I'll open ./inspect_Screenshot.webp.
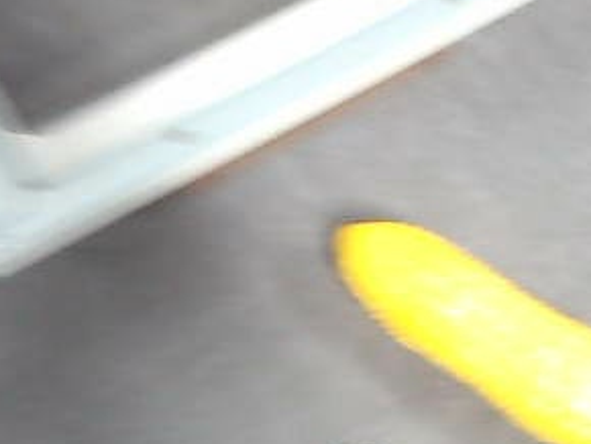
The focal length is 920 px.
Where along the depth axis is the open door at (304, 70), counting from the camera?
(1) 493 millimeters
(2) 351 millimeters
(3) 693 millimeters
2
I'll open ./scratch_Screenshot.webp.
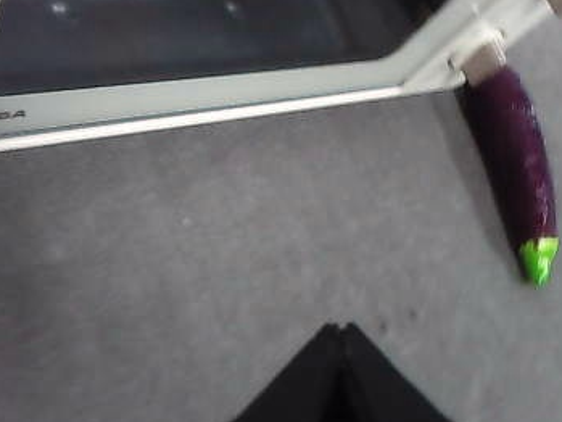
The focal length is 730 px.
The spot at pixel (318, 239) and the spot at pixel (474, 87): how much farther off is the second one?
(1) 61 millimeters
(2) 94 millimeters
2
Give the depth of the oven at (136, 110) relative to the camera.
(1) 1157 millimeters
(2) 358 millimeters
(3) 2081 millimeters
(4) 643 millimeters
2
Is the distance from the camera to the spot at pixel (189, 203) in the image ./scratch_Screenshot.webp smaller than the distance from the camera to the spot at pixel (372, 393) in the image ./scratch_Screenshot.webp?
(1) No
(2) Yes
1
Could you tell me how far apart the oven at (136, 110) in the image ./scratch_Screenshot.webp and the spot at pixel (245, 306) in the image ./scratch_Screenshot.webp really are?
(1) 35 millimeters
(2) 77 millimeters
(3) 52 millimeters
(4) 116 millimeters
4
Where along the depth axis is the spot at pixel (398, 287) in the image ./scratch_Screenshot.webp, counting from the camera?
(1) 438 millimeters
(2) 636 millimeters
1
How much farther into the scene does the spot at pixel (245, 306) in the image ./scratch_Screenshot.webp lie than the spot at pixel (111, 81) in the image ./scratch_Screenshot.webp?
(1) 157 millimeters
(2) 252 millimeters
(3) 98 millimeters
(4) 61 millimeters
4
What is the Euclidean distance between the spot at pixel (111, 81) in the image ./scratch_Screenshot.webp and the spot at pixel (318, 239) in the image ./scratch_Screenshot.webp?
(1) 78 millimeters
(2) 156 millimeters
2
